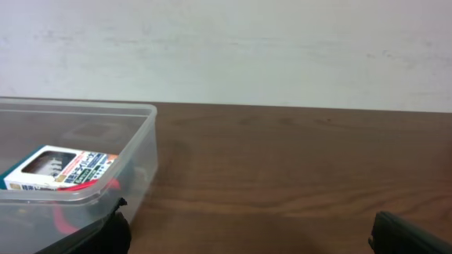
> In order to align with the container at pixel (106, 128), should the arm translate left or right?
left
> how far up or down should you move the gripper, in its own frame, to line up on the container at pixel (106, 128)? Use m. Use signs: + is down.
0.067
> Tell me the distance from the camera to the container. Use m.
0.370
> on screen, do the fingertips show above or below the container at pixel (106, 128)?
below
